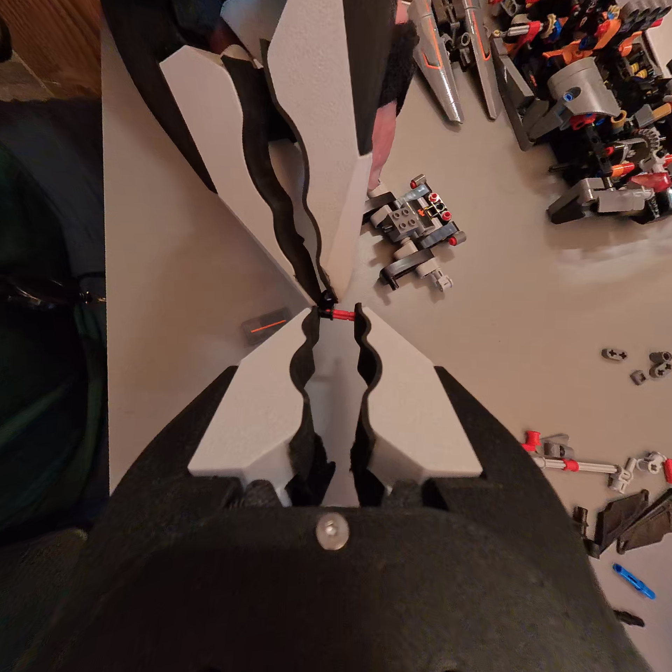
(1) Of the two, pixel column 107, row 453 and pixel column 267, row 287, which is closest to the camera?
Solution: pixel column 267, row 287
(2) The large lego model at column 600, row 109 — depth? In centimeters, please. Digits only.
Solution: 17.9
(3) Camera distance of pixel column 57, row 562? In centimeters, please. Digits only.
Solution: 20.5
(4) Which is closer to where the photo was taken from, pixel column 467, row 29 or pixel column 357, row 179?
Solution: pixel column 357, row 179
